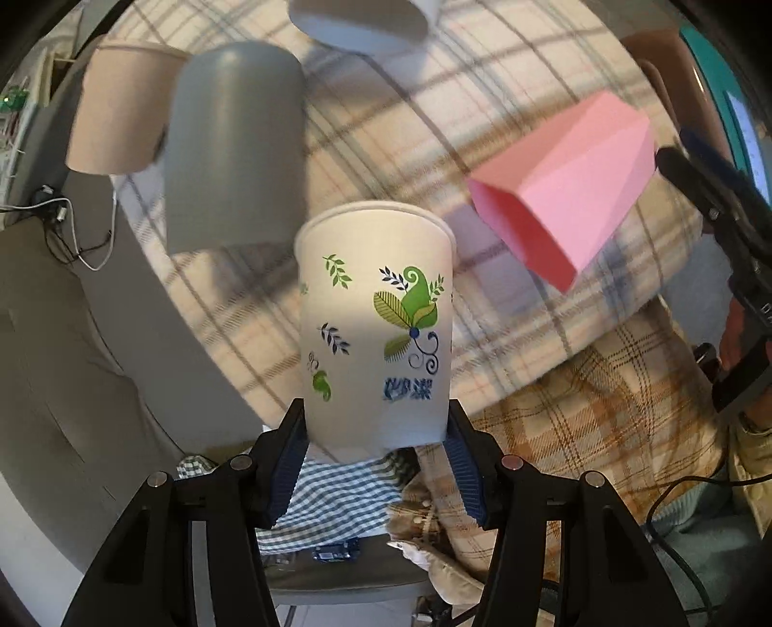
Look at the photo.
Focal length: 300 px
[request] A vertical line sweeps across the photo from right to left. Which does it reach last, the white cup near (x=376, y=262) or the grey cup near (x=237, y=138)?
[reply] the grey cup
[request] Consider two statements: the white cup near (x=376, y=262) is to the right of the grey cup near (x=237, y=138), and the white cup near (x=376, y=262) is to the left of the grey cup near (x=237, y=138). Which statement fails, the second claim or the first claim?
[reply] the second claim
